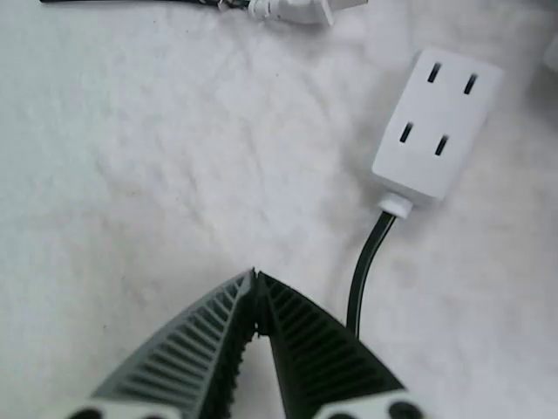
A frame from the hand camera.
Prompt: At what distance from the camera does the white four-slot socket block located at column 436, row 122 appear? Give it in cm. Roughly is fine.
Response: ~12 cm

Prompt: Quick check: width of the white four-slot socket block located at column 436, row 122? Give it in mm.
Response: ~25 mm

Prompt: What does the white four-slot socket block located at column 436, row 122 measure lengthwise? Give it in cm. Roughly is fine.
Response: ~5 cm

